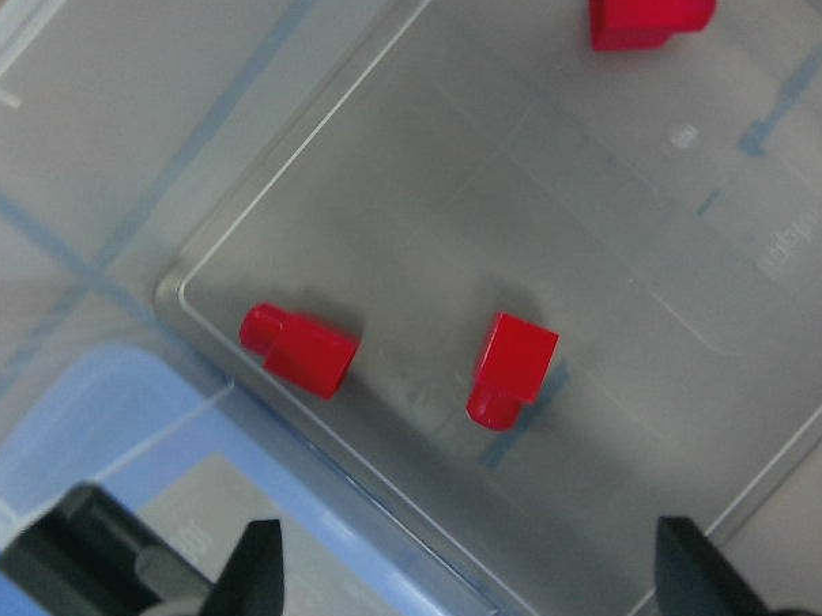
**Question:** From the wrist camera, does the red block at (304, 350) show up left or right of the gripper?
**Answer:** Left

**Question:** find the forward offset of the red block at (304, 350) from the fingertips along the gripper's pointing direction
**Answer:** ~15.5 centimetres

